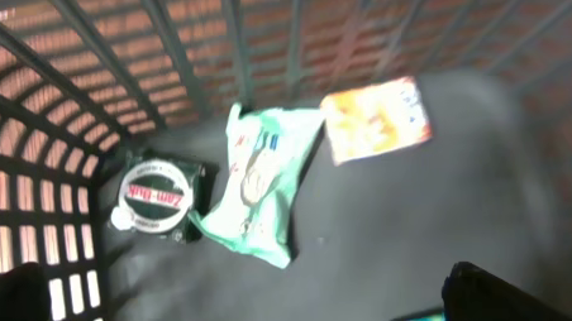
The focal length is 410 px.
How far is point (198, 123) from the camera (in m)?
0.346
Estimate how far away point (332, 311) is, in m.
0.317
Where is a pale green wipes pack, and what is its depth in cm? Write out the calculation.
Pixel: (271, 134)
Edge pixels: (238, 251), (270, 109)
Apparent span = √((270 − 238)² + (251 − 109)²) = 146 px
Real span ≈ 11.4 cm
Depth = focal length × real span ÷ apparent span = 410 × 11.4 ÷ 146 = 32.0 cm
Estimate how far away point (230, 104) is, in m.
0.327
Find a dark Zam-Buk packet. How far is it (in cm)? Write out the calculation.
Pixel: (161, 181)
Edge pixels: (119, 188), (197, 204)
Apparent span = √((197 − 119)² + (204 − 188)²) = 80 px
Real span ≈ 6.3 cm
Depth = focal length × real span ÷ apparent span = 410 × 6.3 ÷ 80 = 32.3 cm
